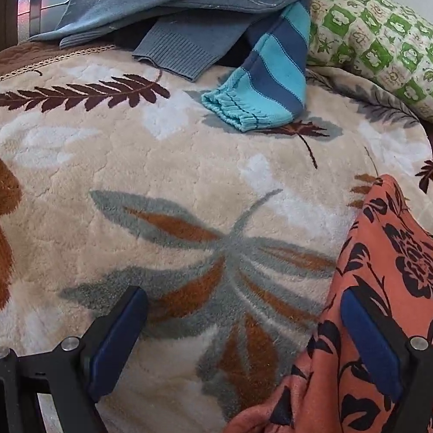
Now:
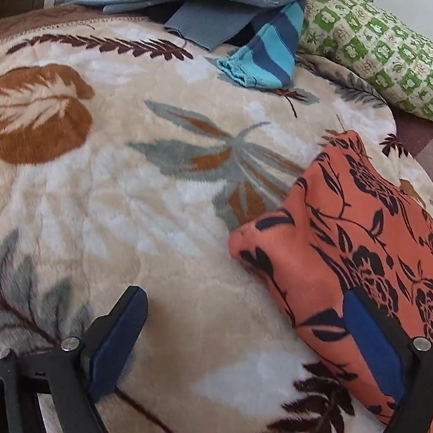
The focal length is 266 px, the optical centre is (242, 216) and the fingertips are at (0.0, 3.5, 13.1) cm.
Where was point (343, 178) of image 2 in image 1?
[390, 281]
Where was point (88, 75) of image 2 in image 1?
[18, 159]
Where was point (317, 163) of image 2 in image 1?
[354, 270]
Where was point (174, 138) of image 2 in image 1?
[132, 264]
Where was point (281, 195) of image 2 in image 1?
[300, 322]
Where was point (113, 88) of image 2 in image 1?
[49, 176]
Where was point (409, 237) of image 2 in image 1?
out of view
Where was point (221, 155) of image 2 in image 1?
[206, 279]
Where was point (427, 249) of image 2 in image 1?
out of view
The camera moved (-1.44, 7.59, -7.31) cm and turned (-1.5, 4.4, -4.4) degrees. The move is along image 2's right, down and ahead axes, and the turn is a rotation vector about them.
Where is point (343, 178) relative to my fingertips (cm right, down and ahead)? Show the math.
Same point in image 1: (390, 281)
Lens distortion: too large to triangulate
Estimated depth ≈ 21.8 cm
Right of the camera ≈ 8.8 cm
Down from the camera ≈ -3.4 cm
From the fingertips = (right, down, depth) - fingertips = (8.8, -3.4, 21.8) - (0.0, 3.5, 13.1) = (8.8, -6.9, 8.7) cm
Would closing now pinch that exact spot? no
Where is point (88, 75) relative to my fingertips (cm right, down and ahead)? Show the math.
Same point in image 1: (18, 159)
Lens distortion: too large to triangulate
Estimated depth ≈ 18.7 cm
Right of the camera ≈ -14.0 cm
Down from the camera ≈ -12.9 cm
From the fingertips = (right, down, depth) - fingertips = (-14.0, -12.9, 18.7) - (0.0, 3.5, 13.1) = (-14.0, -16.4, 5.6) cm
Would closing now pinch that exact spot? no
